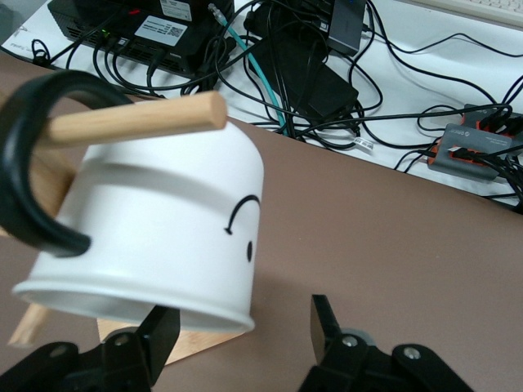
Question: On the wrist camera, does the arm need to shift up or down to be pointed dead at the cup?
Answer: Up.

Question: alignment move for the wooden peg?
Answer: Left by 2.2 cm / up by 9.0 cm.

Question: The cup: left or right of the hand?
Answer: Left.

